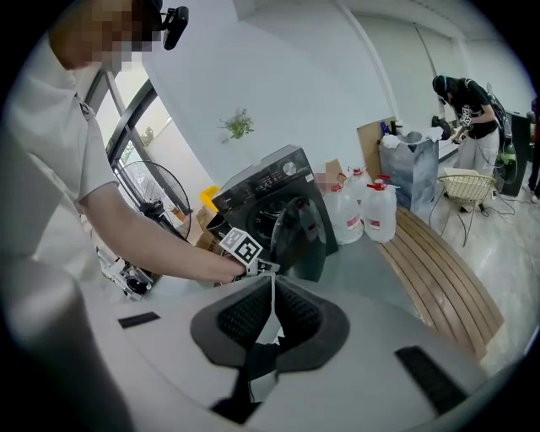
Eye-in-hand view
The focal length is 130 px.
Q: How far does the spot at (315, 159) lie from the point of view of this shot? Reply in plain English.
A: Close to 4 feet.
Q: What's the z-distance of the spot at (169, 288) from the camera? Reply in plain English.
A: About 6 feet from the camera.
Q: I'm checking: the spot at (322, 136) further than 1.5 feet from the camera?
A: yes
